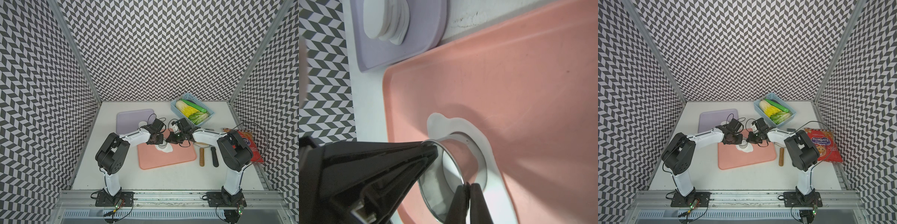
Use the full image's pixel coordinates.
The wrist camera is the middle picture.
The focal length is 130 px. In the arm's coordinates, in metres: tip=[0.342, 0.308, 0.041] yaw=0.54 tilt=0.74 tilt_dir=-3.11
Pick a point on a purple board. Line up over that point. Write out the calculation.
Purple board: pixel (423, 29)
Where the gripper would land: (478, 175)
Offset right in the image ≈ -0.080 m
Offset up in the image ≈ 0.138 m
Image right, in the arm's axes = (cos(yaw), sin(yaw)) = (cos(0.54), sin(0.54)) = (0.858, 0.514)
Image up, in the arm's axes = (-sin(yaw), cos(yaw)) = (-0.514, 0.858)
Move = offset right × image right + offset up × image up = -0.080 × (0.858, 0.514) + 0.138 × (-0.514, 0.858) = (-0.140, 0.077) m
Target = tip + move = (0.342, 0.308) + (-0.140, 0.077) = (0.202, 0.385) m
Distance to move = √((-0.140)² + 0.077²) = 0.160 m
Lined up before the move (within 0.02 m)? 0.160 ≥ 0.02, so no
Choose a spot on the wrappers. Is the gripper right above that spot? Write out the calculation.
Wrappers: pixel (388, 21)
Where the gripper would land: (478, 175)
Offset right in the image ≈ -0.113 m
Offset up in the image ≈ 0.146 m
Image right, in the arm's axes = (cos(yaw), sin(yaw)) = (cos(0.54), sin(0.54)) = (0.858, 0.514)
Image up, in the arm's axes = (-sin(yaw), cos(yaw)) = (-0.514, 0.858)
Move = offset right × image right + offset up × image up = -0.113 × (0.858, 0.514) + 0.146 × (-0.514, 0.858) = (-0.172, 0.067) m
Target = tip + move = (0.342, 0.308) + (-0.172, 0.067) = (0.170, 0.375) m
Distance to move = √((-0.172)² + 0.067²) = 0.185 m
Lined up (within 0.02 m)? 0.185 ≥ 0.02, so no
